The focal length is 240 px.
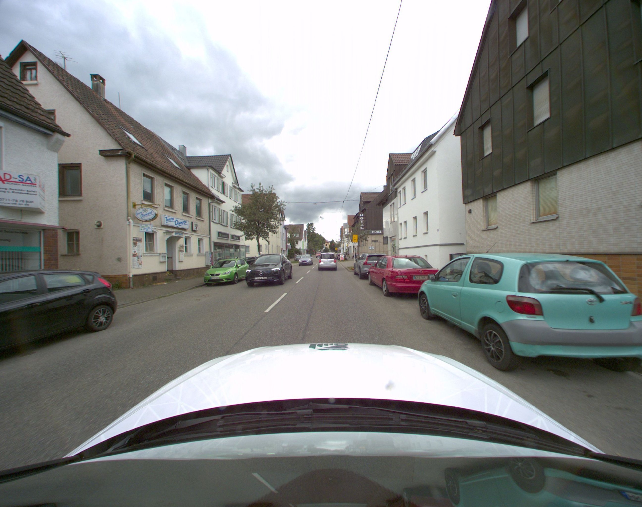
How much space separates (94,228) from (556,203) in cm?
1794

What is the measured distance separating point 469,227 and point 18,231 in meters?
16.5

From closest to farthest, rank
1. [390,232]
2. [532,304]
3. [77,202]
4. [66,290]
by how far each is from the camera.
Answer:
[532,304] < [66,290] < [77,202] < [390,232]

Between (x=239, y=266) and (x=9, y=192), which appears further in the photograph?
(x=239, y=266)

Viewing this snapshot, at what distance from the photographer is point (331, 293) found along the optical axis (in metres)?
9.05

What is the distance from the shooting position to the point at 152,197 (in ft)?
49.4

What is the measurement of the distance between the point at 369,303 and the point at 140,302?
8.49 m

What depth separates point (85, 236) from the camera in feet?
37.2

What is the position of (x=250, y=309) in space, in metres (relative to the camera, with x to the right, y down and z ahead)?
(-2.15, 1.60, 6.84)

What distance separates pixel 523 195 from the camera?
25.3 feet

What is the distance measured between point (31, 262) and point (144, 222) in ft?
14.8

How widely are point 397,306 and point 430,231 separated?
31.5 feet

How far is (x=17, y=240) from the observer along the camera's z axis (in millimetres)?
7469

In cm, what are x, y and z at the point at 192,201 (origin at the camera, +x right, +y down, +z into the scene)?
(-949, -359, 1712)

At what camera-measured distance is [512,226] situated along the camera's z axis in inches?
323

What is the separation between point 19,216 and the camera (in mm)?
7323

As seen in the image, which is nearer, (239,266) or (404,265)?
(404,265)

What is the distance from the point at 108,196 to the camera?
11313mm

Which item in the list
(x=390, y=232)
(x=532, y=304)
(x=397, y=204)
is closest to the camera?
(x=532, y=304)

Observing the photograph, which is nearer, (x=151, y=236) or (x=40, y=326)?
(x=40, y=326)

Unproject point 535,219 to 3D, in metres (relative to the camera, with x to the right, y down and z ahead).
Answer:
(6.52, -1.00, 7.45)

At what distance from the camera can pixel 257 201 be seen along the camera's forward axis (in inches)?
856

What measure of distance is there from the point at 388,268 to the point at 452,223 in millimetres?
7719
